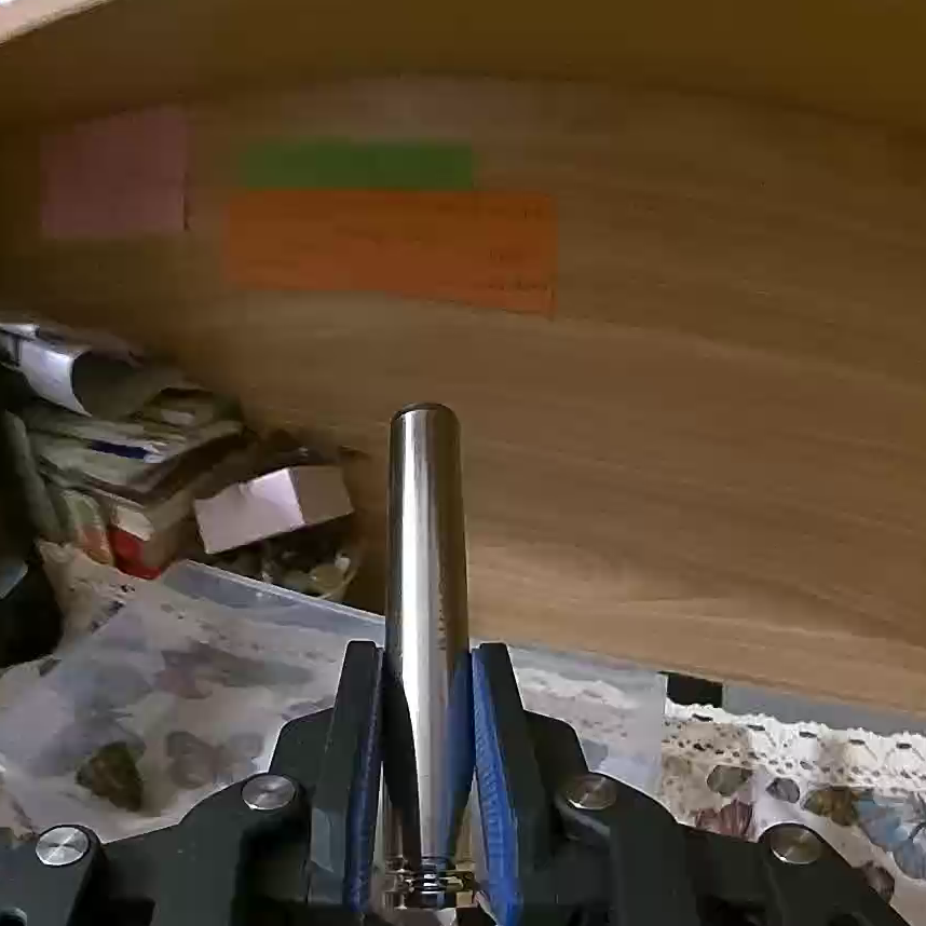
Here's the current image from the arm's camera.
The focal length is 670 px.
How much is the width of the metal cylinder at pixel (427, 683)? Approx. 0.6 inches
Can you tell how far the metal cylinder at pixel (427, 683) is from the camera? Approx. 4.3 inches
